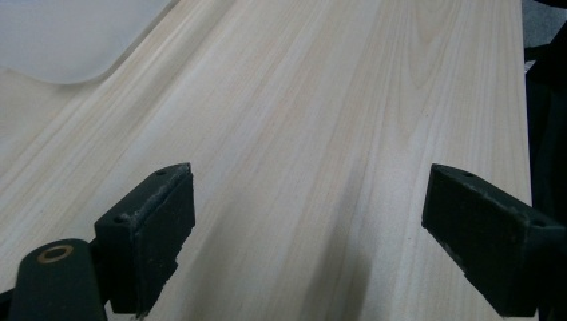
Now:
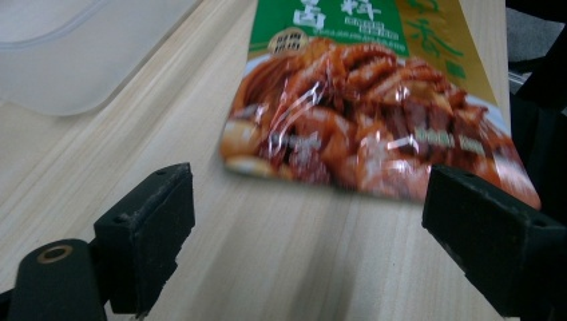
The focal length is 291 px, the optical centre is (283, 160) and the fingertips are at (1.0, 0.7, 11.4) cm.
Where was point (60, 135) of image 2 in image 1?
[63, 104]
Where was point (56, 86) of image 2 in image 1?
[58, 49]
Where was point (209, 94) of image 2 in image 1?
[216, 65]
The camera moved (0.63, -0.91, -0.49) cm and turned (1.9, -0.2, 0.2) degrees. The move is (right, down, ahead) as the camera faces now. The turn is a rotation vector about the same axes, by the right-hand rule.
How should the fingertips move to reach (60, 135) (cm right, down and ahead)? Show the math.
In image 1: (63, 104)
Lens distortion: small
With the camera's turn undone = (63, 104) rotated by (-1.9, 0.2, -0.2) degrees = (66, 115)
Disparity in y = 115 - 135 = -20 px
Pixels from centre = 115 - 160 = -45 px
Depth = (focal length × move down - pixels from centre × move ahead) / disparity = (291 × (-0.91) - (-45) × (-0.49)) / (-20) = (-264.81 - 22.05) / (-20) = -286.86 / (-20) = 14.3 cm
Right of the camera = (x - centre x) × depth / focal length = (60 - 283) × 14.3 / 291 = -11.0 cm
Down from the camera = (y - centre y) × depth / focal length = (135 - 160) × 14.3 / 291 = -1.2 cm
From the fingertips = (right, down, depth) - fingertips = (-11.0, -1.2, 14.3) - (1.0, 0.7, 11.4) = (-12.0, -1.9, 2.9) cm
Between the fingers? no
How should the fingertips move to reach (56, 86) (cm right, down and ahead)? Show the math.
In image 1: (58, 49)
Lens distortion: small
With the camera's turn undone = (58, 49) rotated by (-1.9, 0.2, -0.2) degrees = (62, 61)
Disparity in y = 61 - 86 = -25 px
Pixels from centre = 61 - 160 = -99 px
Depth = (focal length × move down - pixels from centre × move ahead) / disparity = (291 × (-0.91) - (-99) × (-0.49)) / (-25) = (-264.81 - 48.51) / (-25) = -313.32 / (-25) = 12.5 cm
Right of the camera = (x - centre x) × depth / focal length = (56 - 283) × 12.5 / 291 = -9.8 cm
Down from the camera = (y - centre y) × depth / focal length = (86 - 160) × 12.5 / 291 = -3.2 cm
From the fingertips = (right, down, depth) - fingertips = (-9.8, -3.2, 12.5) - (1.0, 0.7, 11.4) = (-10.8, -3.9, 1.1) cm
Between the fingers? no
